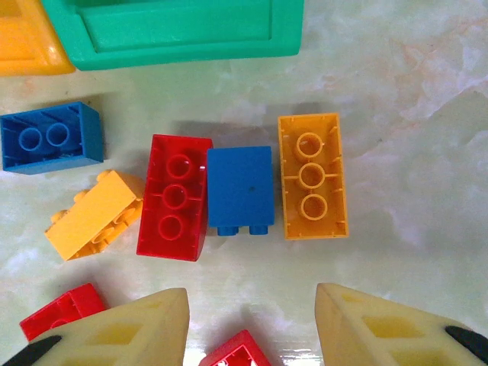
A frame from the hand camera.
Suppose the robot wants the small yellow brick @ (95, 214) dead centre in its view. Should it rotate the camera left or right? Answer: left
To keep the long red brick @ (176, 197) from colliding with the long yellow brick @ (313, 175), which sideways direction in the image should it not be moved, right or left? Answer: right
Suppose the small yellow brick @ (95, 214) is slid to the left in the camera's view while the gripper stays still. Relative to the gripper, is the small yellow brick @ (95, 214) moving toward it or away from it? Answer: away from it
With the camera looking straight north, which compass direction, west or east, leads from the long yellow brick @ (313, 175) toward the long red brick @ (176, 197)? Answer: west
